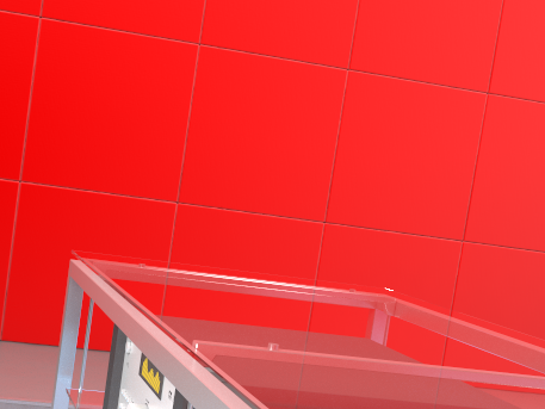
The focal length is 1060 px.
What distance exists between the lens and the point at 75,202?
326 centimetres

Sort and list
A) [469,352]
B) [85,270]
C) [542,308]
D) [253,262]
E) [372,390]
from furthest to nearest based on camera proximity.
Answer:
[542,308]
[253,262]
[85,270]
[469,352]
[372,390]

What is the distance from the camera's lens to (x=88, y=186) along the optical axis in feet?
10.7

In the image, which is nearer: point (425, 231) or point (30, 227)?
point (30, 227)

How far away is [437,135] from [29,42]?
1370 mm

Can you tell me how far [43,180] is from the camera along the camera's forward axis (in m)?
3.23

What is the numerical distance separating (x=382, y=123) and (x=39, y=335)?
1310mm

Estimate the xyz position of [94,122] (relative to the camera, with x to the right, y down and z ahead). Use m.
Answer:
(-0.55, -0.25, 3.27)

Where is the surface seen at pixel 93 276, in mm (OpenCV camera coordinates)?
(-252, 101, 1477)

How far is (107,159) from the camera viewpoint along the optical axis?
329cm

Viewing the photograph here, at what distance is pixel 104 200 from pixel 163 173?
0.68 feet

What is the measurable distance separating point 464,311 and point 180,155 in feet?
3.70

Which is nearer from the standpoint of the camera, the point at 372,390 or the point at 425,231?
the point at 372,390

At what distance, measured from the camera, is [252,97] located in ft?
11.2

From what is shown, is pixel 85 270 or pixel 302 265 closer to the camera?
pixel 85 270

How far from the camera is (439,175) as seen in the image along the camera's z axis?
3.62 m

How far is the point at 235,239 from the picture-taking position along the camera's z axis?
3.42m

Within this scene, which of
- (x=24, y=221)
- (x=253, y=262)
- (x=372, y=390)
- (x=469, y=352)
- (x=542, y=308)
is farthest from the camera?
(x=542, y=308)

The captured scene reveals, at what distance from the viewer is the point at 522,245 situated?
373cm

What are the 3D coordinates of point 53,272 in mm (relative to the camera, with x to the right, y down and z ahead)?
(-684, 210, 3252)

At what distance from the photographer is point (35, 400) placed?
97.6 inches

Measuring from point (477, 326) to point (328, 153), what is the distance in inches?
82.9

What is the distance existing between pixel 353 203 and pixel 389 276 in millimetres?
279
